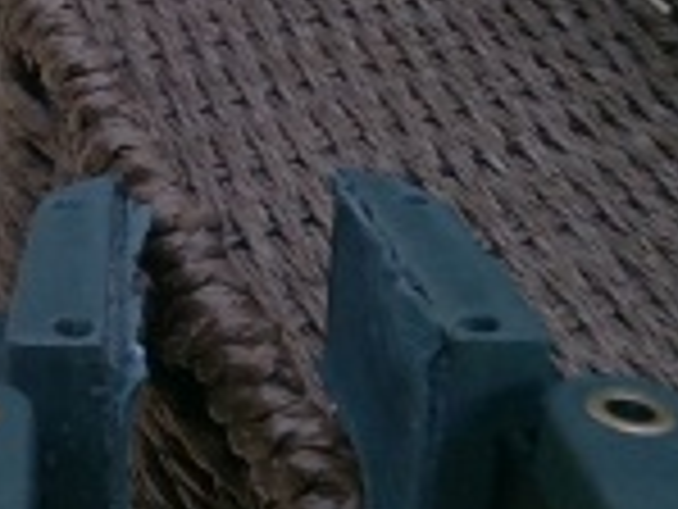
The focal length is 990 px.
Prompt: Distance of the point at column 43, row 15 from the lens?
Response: About 12.1 cm.

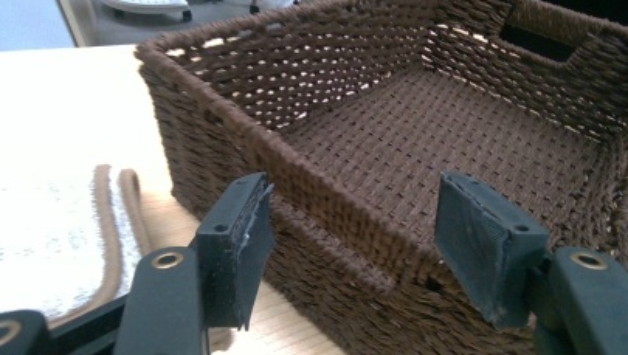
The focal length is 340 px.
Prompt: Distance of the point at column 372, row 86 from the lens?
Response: About 39.3 cm.

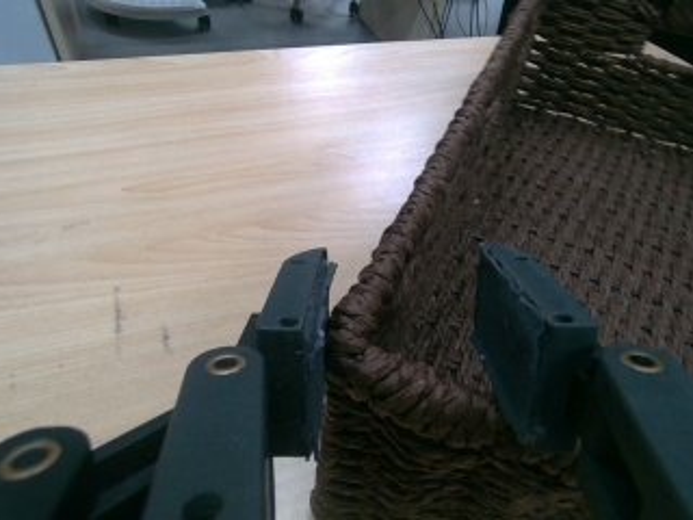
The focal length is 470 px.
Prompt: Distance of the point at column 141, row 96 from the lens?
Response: About 36.8 cm.

